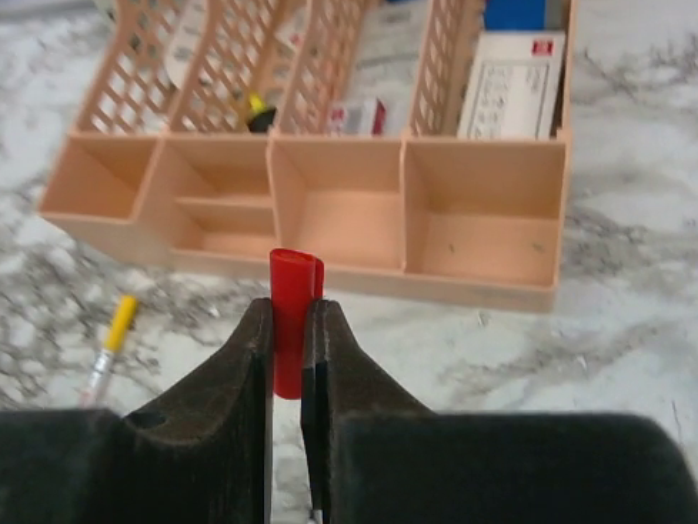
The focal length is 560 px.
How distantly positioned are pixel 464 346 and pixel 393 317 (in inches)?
1.88

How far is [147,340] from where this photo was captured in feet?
1.326

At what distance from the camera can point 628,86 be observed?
37.8cm

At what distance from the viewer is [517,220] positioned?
14.17 inches

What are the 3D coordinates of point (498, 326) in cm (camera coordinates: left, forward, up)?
(-8.9, 34.2, -3.8)

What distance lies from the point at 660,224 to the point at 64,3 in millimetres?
627

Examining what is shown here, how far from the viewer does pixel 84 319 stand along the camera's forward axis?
1.398 ft

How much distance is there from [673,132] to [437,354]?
0.670 feet

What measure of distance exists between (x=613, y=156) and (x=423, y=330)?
164mm

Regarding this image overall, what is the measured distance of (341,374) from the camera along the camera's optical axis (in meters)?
0.093

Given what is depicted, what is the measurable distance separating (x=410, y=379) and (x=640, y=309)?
0.446 ft

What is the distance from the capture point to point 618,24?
1.304ft

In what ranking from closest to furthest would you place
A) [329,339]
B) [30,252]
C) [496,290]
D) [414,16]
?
[329,339]
[496,290]
[414,16]
[30,252]

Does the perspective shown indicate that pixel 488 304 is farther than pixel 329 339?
Yes

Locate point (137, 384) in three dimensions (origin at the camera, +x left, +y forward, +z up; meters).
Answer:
(0.150, 0.393, -0.087)

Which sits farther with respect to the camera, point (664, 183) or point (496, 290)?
point (664, 183)

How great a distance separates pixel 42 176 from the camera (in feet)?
1.646

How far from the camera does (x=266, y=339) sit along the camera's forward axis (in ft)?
0.369

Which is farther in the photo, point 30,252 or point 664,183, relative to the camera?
point 30,252

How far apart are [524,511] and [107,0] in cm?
58.9

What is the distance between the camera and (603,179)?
358 mm

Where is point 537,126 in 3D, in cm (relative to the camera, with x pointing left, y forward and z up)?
(-11.3, 33.9, 8.1)

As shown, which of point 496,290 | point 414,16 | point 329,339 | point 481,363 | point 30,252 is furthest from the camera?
point 30,252
